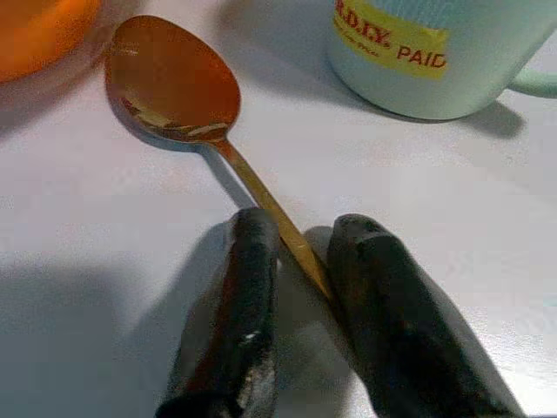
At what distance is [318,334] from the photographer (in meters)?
0.091

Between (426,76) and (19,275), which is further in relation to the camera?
(426,76)

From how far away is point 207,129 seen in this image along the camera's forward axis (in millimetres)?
112

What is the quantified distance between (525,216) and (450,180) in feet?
0.088

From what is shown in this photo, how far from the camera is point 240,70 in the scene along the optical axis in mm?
143

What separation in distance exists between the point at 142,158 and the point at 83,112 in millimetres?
31

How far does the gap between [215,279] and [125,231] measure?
47mm

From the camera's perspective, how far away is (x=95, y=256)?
0.332 feet

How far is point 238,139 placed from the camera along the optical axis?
127mm

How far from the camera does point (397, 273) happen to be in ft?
0.222

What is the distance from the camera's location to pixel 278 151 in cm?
12.5

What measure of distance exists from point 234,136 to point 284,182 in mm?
27

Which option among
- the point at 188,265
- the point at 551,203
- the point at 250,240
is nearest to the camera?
the point at 250,240

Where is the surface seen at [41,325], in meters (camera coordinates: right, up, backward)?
(-0.062, -0.031, -0.092)

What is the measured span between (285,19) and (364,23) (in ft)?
0.180

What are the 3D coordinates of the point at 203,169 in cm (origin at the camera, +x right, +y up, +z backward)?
(-2.5, 1.2, -11.8)

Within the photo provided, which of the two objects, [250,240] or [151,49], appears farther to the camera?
[151,49]

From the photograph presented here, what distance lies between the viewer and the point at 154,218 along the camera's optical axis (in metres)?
0.108

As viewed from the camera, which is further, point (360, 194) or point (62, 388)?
point (360, 194)

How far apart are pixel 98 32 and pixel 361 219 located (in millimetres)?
132

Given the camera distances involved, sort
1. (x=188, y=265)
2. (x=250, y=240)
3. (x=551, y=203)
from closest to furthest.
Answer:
(x=250, y=240) → (x=188, y=265) → (x=551, y=203)

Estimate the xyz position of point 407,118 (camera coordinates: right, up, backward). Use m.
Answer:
(0.051, 0.034, -0.136)

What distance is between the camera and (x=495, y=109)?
0.141 m
